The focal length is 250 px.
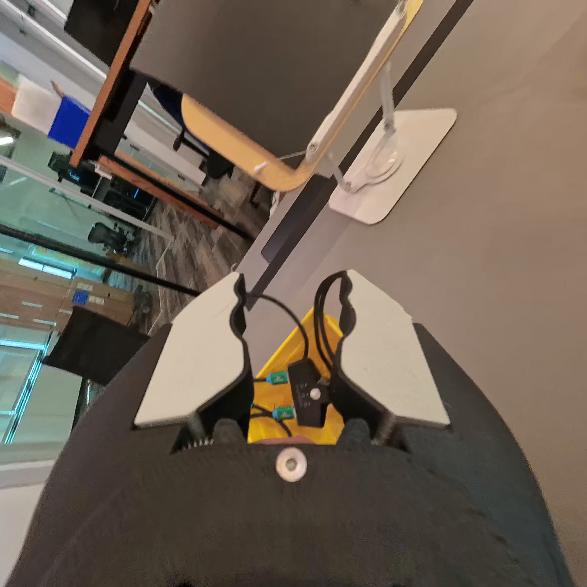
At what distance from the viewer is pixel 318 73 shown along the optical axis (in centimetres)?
34.4

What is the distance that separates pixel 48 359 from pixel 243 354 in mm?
1414

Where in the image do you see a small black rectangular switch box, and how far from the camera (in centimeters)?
[306, 393], 35.2 centimeters

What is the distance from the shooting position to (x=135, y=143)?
3.114 metres

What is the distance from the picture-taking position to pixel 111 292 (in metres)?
3.413

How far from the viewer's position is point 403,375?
0.071 meters

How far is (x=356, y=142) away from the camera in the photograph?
0.563 meters

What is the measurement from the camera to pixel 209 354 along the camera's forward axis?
0.078m

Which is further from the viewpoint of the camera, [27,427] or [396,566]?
[27,427]

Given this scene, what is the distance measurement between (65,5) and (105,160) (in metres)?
2.330

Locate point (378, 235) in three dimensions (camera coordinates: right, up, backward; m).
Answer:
(0.151, 0.104, -0.441)

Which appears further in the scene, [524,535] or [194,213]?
[194,213]

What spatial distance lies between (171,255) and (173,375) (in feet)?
13.765

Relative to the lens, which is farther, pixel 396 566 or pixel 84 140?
pixel 84 140

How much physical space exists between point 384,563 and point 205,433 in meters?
0.046

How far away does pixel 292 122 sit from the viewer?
14.09 inches

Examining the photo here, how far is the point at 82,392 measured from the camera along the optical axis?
15.866ft

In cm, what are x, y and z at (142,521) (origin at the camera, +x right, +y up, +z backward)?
(-2.6, -3.9, -4.2)
